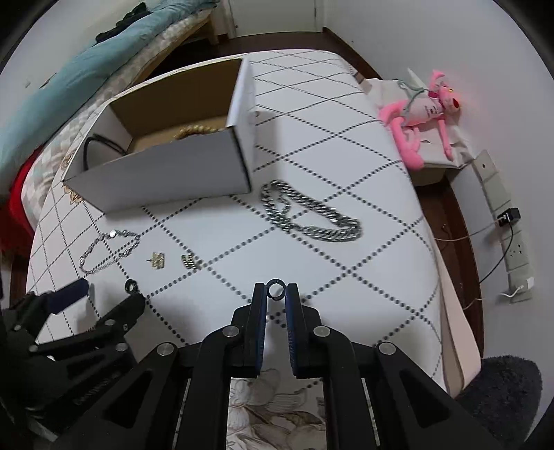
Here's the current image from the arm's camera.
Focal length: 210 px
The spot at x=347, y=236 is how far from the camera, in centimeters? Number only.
15.4

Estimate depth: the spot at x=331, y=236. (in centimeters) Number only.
15.5

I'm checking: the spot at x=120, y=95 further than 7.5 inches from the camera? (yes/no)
yes

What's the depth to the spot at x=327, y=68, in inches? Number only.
9.9

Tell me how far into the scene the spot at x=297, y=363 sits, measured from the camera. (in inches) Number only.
2.5

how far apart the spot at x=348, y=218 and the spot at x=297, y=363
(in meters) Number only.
0.122

